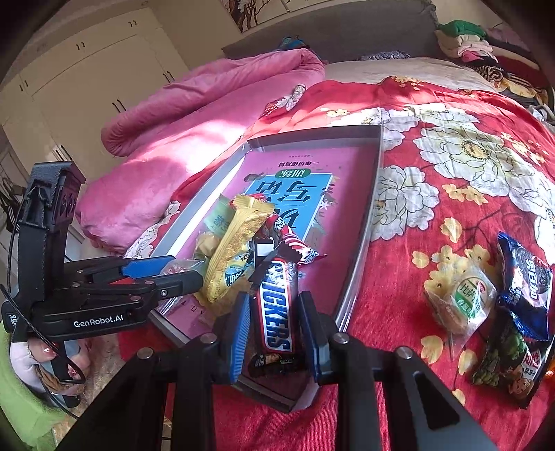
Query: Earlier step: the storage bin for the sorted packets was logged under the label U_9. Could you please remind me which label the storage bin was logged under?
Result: The storage bin was logged under the label U_9.
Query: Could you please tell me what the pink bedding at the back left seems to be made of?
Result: Soft fabric
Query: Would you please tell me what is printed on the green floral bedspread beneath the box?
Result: The floral bedspread beneath the box is actually red rather than green, and it is printed with white and yellow flowers.
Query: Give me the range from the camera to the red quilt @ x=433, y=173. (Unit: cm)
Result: 17.1 cm.
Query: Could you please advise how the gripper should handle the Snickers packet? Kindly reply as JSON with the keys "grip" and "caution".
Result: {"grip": "close the fingers gently on both sides of the packet", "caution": "avoid squeezing hard, as the wrapper may tear or the contents may be crushed"}
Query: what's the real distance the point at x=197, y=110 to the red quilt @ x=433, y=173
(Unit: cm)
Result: 71.2 cm.
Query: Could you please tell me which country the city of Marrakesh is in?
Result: Morocco
